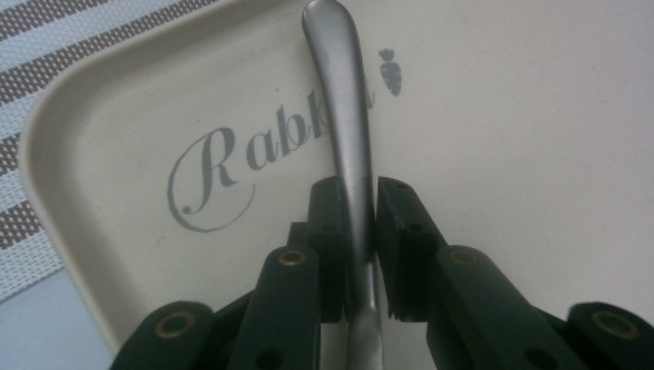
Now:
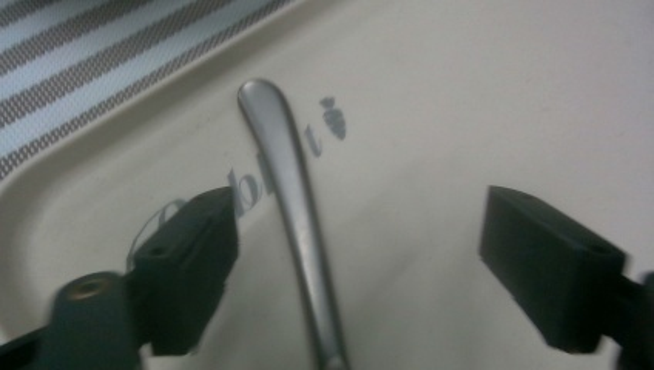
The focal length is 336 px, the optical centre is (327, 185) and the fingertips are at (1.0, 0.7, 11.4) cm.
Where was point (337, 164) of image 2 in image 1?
[386, 119]
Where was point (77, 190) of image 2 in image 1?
[125, 100]
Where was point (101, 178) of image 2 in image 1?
[149, 91]
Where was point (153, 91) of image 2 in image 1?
[213, 10]
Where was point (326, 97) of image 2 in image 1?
[385, 49]
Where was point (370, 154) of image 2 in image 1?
[421, 116]
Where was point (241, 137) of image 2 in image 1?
[294, 76]
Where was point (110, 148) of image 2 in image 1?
[162, 63]
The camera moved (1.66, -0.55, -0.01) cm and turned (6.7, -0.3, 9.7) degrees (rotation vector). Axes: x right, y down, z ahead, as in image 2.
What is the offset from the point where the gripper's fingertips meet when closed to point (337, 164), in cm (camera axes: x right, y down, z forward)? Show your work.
In image 1: (386, 119)
Lens distortion: small
Without the rotation = (386, 119) rotated by (-6.7, 0.3, -9.7) degrees = (378, 150)
Disparity in x = 378 - 337 = 41 px
Pixels from centre = 378 - 327 = 51 px
Depth = (focal length · move right - pixels from centre · move ahead) / disparity = (336 · 1.66 - 51 · (-0.01)) / 41 = (557.76 - (-0.51)) / 41 = 558.27 / 41 = 13.6 cm
Right of the camera = (x - centre x) · depth / focal length = (337 - 327) · 13.6 / 336 = 0.4 cm
Down from the camera = (y - centre y) · depth / focal length = (164 - 185) · 13.6 / 336 = -0.8 cm
From the fingertips = (right, down, depth) - fingertips = (0.4, -0.8, 13.6) - (1.0, 0.7, 11.4) = (-0.6, -1.5, 2.2) cm
Between the fingers? no
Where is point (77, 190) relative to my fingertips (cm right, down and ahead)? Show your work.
In image 1: (125, 100)
Lens distortion: small
Without the rotation = (125, 100) rotated by (-6.7, 0.3, -9.7) degrees = (123, 175)
Disparity in x = 123 - 77 = 46 px
Pixels from centre = 123 - 327 = -204 px
Depth = (focal length · move right - pixels from centre · move ahead) / disparity = (336 · 1.66 - (-204) · (-0.01)) / 46 = (557.76 - 2.04) / 46 = 555.72 / 46 = 12.1 cm
Right of the camera = (x - centre x) · depth / focal length = (77 - 327) · 12.1 / 336 = -9.0 cm
Down from the camera = (y - centre y) · depth / focal length = (190 - 185) · 12.1 / 336 = 0.2 cm
From the fingertips = (right, down, depth) - fingertips = (-9.0, 0.2, 12.1) - (1.0, 0.7, 11.4) = (-10.0, -0.5, 0.7) cm
Between the fingers? no
